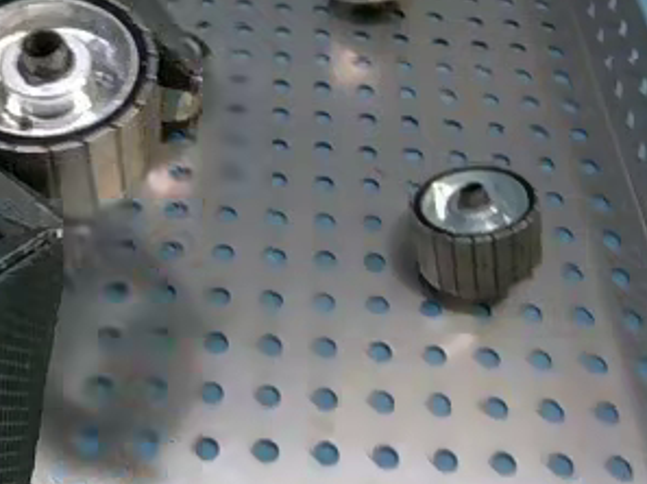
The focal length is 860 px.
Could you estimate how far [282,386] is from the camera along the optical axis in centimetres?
23.3

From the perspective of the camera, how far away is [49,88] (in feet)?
0.488

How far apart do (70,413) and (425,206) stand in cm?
11.2

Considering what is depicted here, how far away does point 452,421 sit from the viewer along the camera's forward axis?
23.3 cm

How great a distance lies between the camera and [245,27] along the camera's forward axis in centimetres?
32.1

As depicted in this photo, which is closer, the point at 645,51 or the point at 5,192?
the point at 5,192

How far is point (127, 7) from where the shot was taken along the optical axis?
0.161 m

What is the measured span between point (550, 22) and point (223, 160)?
0.149m

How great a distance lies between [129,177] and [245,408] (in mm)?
88

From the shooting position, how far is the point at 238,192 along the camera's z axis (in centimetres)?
27.1

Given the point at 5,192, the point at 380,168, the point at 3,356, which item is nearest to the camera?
the point at 3,356

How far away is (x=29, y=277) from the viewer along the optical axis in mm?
89

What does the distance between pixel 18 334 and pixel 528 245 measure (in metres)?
0.179

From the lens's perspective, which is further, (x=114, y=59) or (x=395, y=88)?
(x=395, y=88)

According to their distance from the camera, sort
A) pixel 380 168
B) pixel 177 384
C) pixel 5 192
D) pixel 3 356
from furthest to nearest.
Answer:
pixel 380 168 → pixel 177 384 → pixel 5 192 → pixel 3 356

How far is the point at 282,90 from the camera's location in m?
0.304

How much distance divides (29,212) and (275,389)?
10.6 cm

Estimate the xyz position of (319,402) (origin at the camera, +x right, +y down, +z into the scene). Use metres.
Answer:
(-0.002, 0.042, 0.233)

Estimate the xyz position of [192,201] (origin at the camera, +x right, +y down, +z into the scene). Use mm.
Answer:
(-41, -13, 266)

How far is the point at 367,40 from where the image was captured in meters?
0.326

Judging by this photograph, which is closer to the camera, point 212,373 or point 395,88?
point 212,373

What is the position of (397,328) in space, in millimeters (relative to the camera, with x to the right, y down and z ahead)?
(20, 24, 248)

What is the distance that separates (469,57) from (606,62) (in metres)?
0.049
